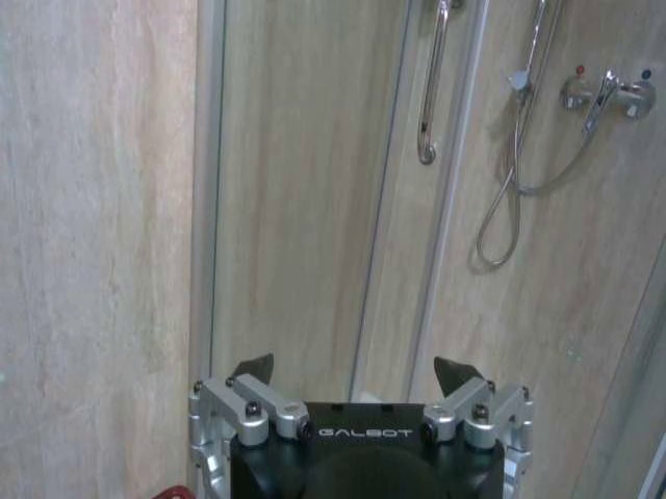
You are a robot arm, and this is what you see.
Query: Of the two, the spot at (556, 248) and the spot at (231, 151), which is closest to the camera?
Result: The spot at (231, 151)
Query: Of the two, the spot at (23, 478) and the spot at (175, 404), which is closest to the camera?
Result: The spot at (23, 478)
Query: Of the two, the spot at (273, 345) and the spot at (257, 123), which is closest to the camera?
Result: The spot at (257, 123)
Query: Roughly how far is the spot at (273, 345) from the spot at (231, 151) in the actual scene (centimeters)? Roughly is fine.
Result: 45 cm
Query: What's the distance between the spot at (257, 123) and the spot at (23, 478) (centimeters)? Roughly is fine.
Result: 66 cm
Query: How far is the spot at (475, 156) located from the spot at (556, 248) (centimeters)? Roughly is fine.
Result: 34 cm
